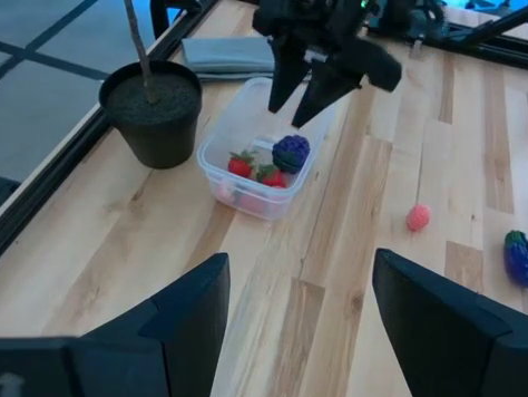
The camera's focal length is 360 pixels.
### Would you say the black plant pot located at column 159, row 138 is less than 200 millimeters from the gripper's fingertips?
No.

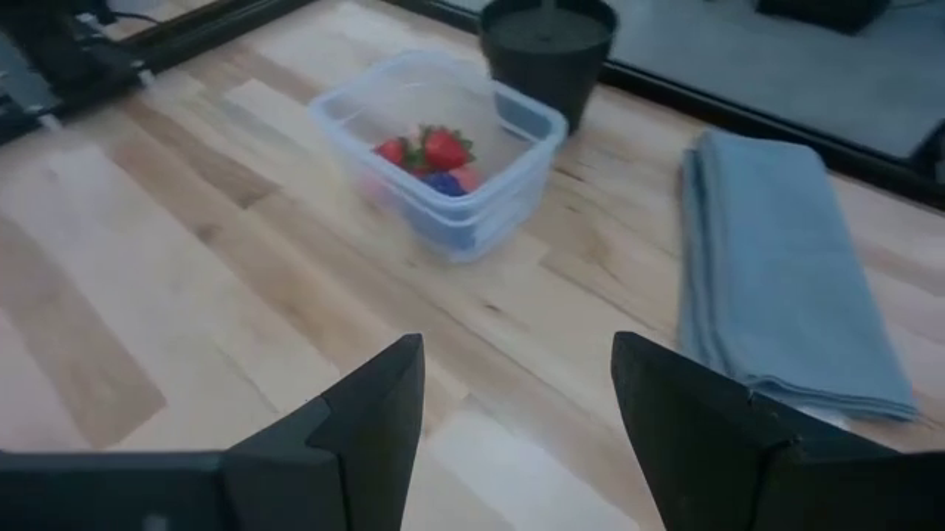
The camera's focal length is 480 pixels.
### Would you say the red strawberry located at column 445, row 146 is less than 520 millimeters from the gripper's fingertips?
Yes.

